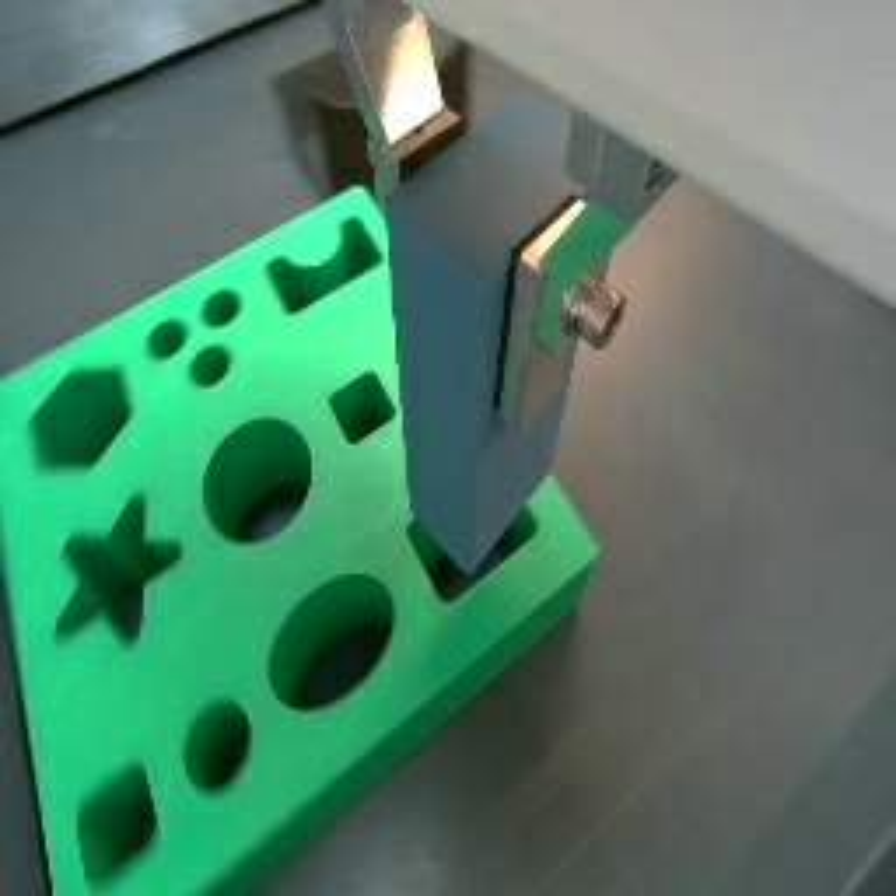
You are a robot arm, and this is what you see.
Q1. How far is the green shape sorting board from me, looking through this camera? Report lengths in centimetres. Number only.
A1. 23.6

